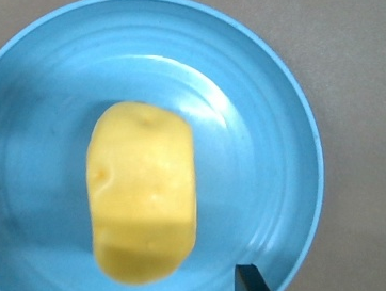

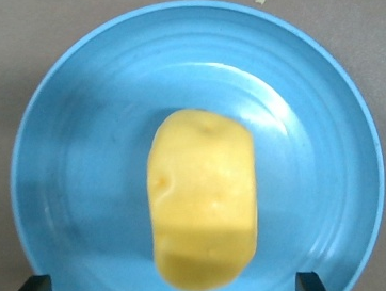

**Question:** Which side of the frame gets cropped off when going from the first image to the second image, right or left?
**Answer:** right

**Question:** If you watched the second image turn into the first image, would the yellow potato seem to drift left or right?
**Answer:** left

